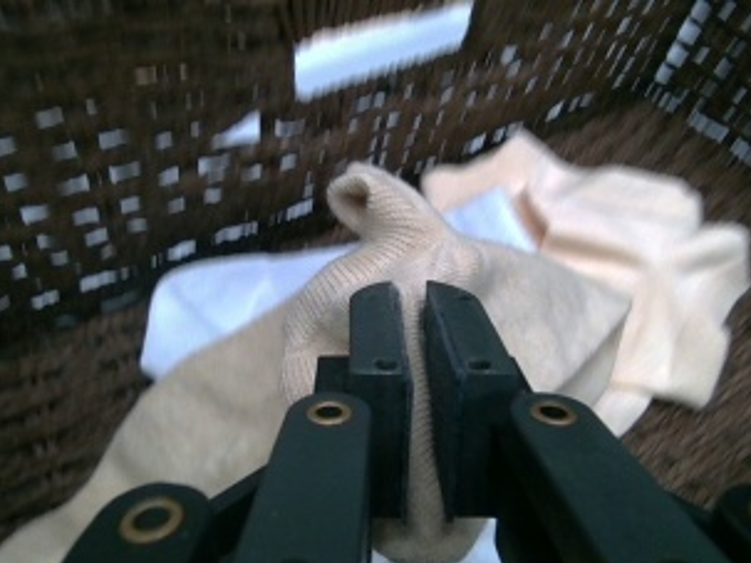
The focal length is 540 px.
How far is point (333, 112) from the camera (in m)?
0.194
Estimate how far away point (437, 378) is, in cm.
9.1
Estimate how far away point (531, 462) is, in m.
0.065
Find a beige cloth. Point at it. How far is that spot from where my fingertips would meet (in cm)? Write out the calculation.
Where the fingertips would meet: pixel (400, 333), depth ≈ 11.4 cm
Beige cloth: pixel (610, 217), depth ≈ 21.5 cm
Ahead = object depth - fingertip depth = 21.5 - 11.4 = 10.1 cm
Right of the fingertips ≈ 9.3 cm
Down from the fingertips ≈ -4.0 cm
Total distance = √(ahead² + right² + down²) = √(10.1² + 9.3² + (-4.0)²) = 14.3 cm
